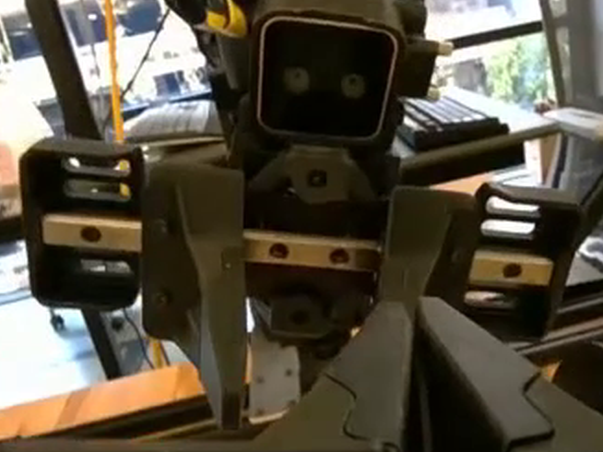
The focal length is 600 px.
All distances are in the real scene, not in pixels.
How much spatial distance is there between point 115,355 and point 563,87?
179.4 centimetres

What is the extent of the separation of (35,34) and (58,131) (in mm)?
1209

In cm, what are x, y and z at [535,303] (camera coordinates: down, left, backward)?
(2.8, -8.6, -21.3)

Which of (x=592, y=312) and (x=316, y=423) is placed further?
(x=592, y=312)

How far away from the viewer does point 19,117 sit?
1943 mm

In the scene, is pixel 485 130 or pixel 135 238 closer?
pixel 135 238

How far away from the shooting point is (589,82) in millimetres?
1743

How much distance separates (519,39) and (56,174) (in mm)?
3398

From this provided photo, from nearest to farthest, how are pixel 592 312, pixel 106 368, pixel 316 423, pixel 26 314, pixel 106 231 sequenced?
pixel 316 423
pixel 106 231
pixel 592 312
pixel 106 368
pixel 26 314

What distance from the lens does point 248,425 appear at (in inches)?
21.90

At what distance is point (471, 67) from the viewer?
3.235 meters

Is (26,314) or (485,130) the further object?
(26,314)

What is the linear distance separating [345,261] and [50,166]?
0.102 meters

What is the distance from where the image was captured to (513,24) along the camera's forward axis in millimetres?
3131

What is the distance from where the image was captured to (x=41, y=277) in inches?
8.18

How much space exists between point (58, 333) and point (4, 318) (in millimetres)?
530

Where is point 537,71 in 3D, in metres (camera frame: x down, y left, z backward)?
(-0.865, -1.318, -3.231)

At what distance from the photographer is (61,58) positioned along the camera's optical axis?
92.5cm

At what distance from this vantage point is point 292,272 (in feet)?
0.688

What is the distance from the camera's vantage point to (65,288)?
21.3 cm

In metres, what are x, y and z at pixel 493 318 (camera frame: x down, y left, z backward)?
(0.034, -0.071, -0.216)

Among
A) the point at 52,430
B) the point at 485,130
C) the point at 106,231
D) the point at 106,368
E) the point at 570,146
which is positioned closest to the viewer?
the point at 106,231

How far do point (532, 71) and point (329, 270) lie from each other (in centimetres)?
339.7
